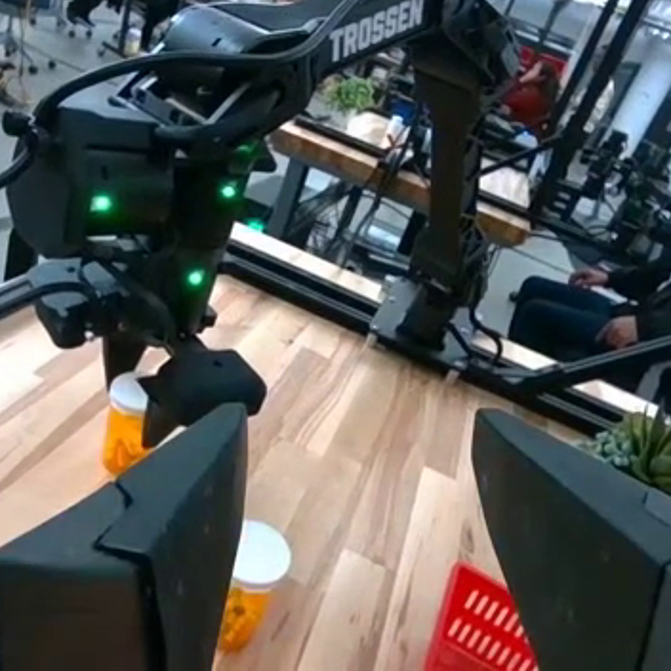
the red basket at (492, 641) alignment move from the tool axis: right by 4 inches, down by 10 inches
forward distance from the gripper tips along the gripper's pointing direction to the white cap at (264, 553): 7 inches
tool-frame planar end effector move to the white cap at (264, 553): left by 2 inches, down by 7 inches
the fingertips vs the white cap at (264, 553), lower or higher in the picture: higher
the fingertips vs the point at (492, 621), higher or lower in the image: higher
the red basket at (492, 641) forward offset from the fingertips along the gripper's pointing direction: 8 inches
